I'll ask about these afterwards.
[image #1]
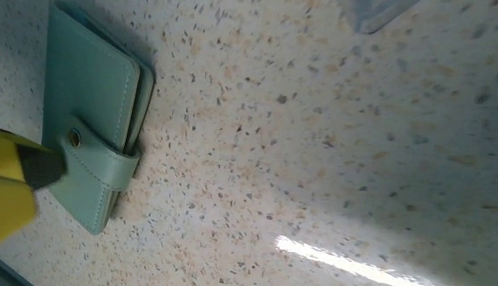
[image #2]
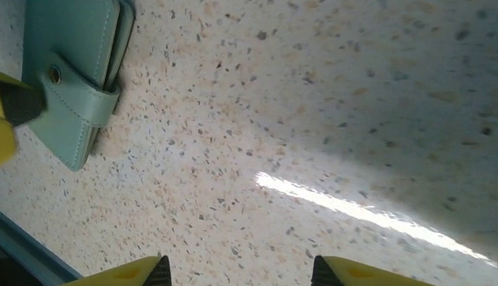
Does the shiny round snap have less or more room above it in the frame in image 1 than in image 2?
more

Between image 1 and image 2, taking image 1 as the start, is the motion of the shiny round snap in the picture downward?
no

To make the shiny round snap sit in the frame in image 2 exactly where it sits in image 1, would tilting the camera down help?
no

